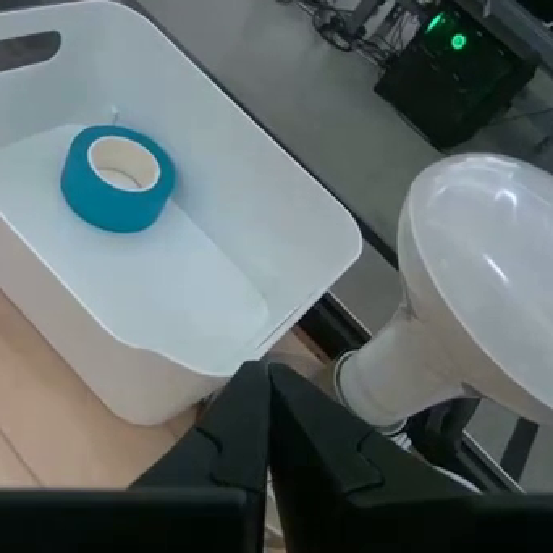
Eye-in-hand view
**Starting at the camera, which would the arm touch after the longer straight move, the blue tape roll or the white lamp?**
the blue tape roll

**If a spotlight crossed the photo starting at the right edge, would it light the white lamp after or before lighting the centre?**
before

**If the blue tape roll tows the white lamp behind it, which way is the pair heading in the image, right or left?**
left

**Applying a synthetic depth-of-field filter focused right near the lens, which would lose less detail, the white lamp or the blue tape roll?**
the white lamp

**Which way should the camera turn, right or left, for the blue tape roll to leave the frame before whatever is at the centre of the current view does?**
right

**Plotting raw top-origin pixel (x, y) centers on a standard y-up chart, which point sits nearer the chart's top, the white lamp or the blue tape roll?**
the white lamp

